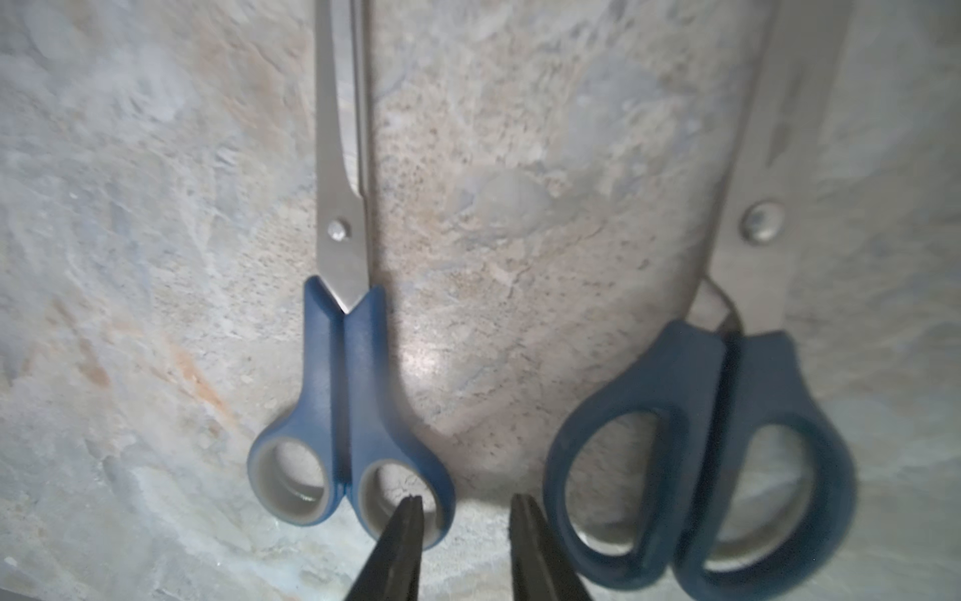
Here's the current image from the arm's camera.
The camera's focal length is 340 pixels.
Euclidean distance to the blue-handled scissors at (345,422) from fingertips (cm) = 4.2
